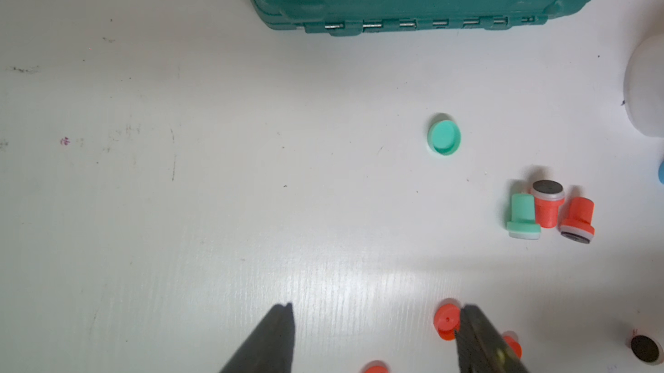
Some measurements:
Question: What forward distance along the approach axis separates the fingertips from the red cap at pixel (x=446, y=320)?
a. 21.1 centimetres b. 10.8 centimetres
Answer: b

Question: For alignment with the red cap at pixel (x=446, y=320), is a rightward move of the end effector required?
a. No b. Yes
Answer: b

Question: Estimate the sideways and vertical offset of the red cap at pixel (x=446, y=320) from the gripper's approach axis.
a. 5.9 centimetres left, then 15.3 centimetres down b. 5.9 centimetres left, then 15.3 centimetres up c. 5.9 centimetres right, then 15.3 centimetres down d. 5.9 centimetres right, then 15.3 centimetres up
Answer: c

